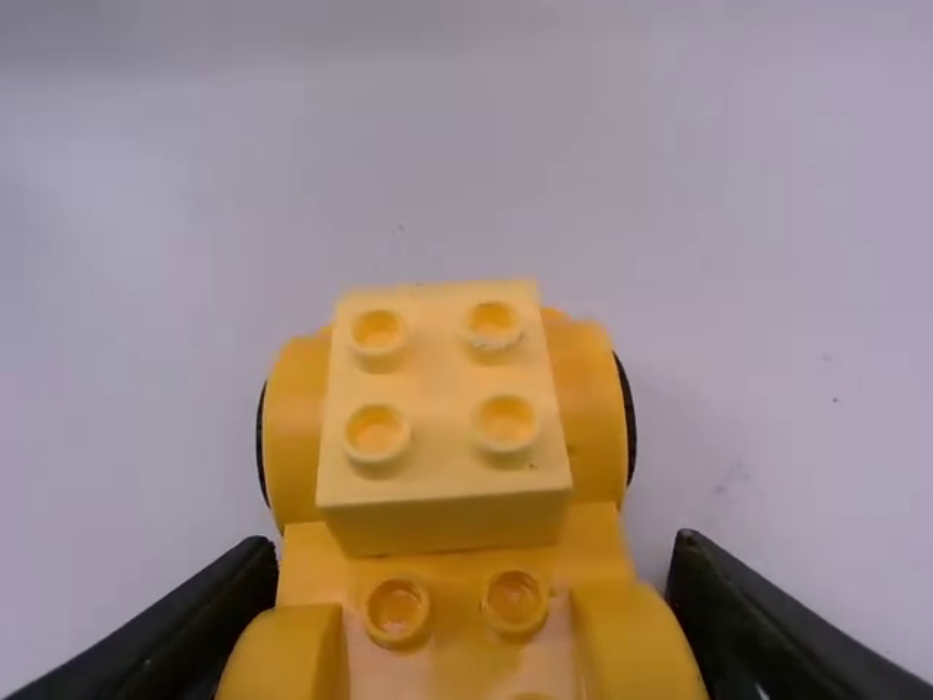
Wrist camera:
In the wrist view, the vertical jog that puts the tool tip in line with the pale yellow block at pixel <445, 490> is 27 millimeters up.
The pale yellow block at pixel <445, 490> appears at a camera distance of 70 millimeters.
The arm's lateral step to align the jaws with the pale yellow block at pixel <445, 490> is 3 millimeters left.
